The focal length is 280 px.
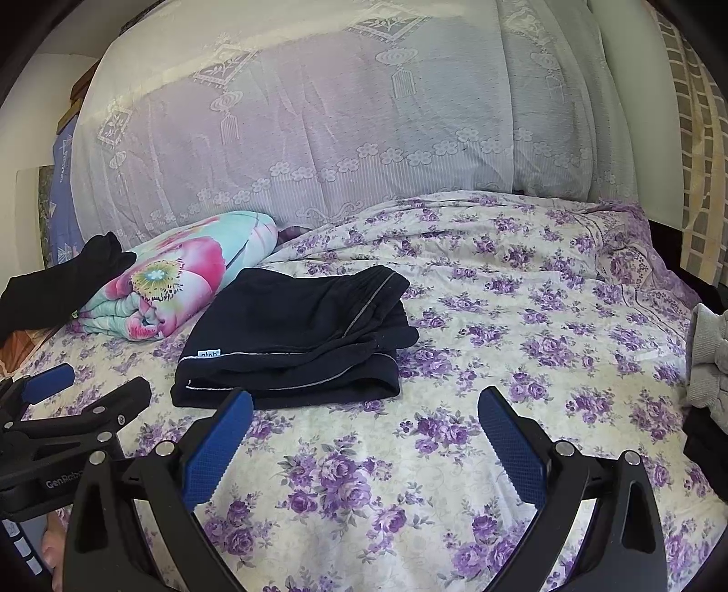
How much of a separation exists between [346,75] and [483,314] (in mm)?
604

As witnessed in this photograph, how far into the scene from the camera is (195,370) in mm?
227

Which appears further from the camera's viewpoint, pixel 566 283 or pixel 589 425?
pixel 566 283

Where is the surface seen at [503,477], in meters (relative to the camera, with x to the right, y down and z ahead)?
(0.095, 0.115, 0.152)

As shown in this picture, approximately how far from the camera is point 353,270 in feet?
1.627

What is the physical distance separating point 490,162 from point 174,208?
0.838 m

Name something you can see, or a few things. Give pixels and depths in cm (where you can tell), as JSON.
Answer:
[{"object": "purple-flowered bedsheet", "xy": [501, 346], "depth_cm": 29.6}, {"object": "grey cloth", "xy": [708, 360]}]

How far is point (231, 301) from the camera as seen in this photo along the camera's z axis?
1.078 ft

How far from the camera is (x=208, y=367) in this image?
0.228 metres

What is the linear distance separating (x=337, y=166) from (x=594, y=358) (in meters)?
0.615

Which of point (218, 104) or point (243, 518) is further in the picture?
point (218, 104)

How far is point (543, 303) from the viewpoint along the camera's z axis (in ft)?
1.280

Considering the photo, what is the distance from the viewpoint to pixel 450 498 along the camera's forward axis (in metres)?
0.145

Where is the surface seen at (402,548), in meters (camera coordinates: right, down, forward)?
(0.021, 0.136, 0.117)

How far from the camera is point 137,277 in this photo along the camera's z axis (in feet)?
1.036

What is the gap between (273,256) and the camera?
601 millimetres

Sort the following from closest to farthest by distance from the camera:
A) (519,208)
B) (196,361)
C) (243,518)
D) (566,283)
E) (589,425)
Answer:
(243,518)
(589,425)
(196,361)
(566,283)
(519,208)

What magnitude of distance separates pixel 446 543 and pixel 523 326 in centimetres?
29.1
